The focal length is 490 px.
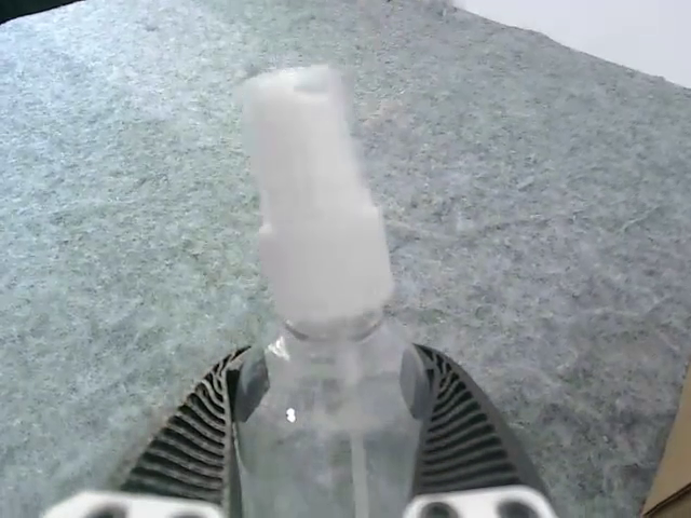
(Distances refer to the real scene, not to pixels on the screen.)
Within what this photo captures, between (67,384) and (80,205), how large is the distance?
0.359 ft

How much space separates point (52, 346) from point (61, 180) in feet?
0.37

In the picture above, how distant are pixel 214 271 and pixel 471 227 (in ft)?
0.43

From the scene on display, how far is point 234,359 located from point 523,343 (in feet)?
0.45

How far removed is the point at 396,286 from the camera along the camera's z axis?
0.23 meters

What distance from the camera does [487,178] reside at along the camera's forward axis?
272mm

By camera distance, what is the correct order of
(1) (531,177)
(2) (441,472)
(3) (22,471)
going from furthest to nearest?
(1) (531,177), (3) (22,471), (2) (441,472)

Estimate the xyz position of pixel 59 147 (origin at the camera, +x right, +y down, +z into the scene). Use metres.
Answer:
(-0.183, -0.070, 0.303)

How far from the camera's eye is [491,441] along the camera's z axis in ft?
0.30

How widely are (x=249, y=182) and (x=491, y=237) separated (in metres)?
0.14

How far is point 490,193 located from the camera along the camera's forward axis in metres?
0.27

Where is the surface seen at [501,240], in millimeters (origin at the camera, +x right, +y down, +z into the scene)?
(73, -10, 244)

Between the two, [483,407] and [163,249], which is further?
[163,249]

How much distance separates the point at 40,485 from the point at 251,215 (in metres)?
0.15

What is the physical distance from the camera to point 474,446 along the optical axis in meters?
0.09

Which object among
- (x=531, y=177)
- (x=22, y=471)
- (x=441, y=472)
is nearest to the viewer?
(x=441, y=472)

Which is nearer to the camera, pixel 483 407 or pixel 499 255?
pixel 483 407

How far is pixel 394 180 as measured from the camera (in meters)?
0.27

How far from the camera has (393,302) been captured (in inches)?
8.78

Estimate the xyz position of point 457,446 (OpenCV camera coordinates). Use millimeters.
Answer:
(19, 35, 92)

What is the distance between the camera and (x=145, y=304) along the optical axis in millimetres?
229

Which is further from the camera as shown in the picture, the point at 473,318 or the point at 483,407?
the point at 473,318

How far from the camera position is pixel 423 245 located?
0.24 metres
